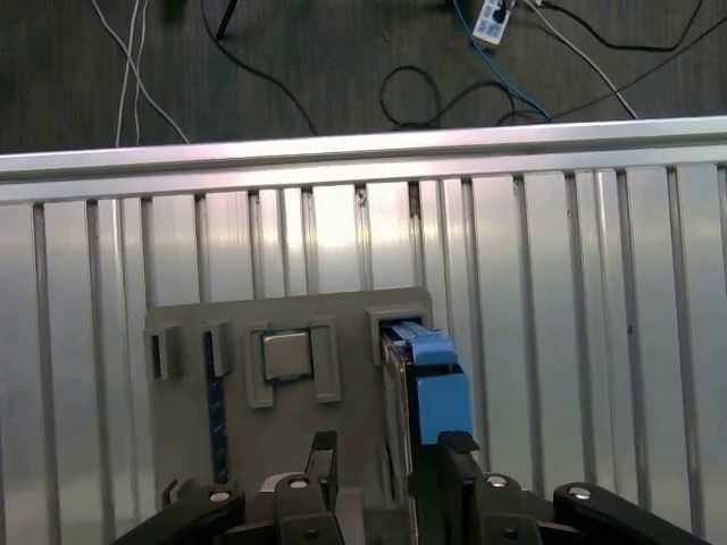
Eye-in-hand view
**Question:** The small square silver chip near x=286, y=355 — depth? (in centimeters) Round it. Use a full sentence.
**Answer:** The range from the camera to the small square silver chip near x=286, y=355 is 31cm.

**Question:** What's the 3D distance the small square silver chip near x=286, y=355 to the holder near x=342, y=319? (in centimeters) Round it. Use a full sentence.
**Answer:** The distance from the small square silver chip near x=286, y=355 to the holder near x=342, y=319 is 5cm.

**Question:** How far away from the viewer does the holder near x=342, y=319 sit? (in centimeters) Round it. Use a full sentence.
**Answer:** The holder near x=342, y=319 lies at roughly 32cm from the camera.

